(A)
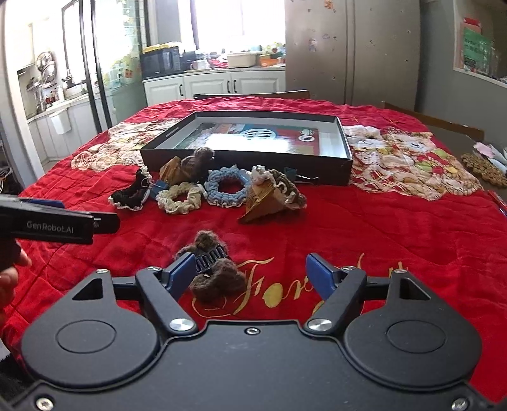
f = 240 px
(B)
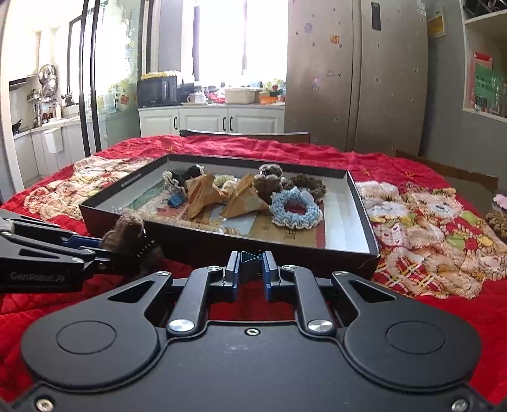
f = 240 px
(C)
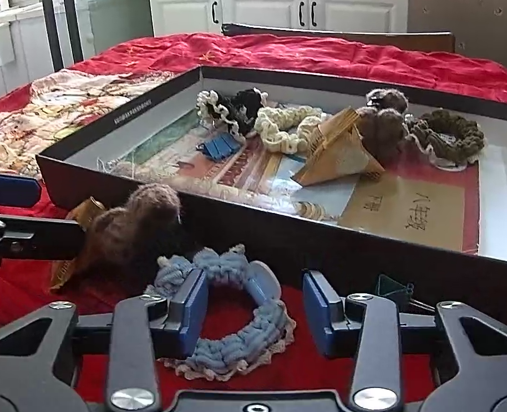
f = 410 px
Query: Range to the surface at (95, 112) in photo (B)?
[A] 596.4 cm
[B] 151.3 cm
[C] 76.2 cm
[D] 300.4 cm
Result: B
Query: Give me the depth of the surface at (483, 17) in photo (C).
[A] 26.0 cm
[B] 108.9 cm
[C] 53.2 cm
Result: B
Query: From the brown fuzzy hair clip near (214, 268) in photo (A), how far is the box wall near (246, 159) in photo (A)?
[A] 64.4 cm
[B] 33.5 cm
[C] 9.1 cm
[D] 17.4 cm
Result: D
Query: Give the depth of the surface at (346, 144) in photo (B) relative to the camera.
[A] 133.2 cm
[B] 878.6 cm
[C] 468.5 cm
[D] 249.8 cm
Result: A
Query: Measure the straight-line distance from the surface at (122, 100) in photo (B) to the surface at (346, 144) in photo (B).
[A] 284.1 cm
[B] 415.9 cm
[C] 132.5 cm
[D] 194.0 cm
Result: D
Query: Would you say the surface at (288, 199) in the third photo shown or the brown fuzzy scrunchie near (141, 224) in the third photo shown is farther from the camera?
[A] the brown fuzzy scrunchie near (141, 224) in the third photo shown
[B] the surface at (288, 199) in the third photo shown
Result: B
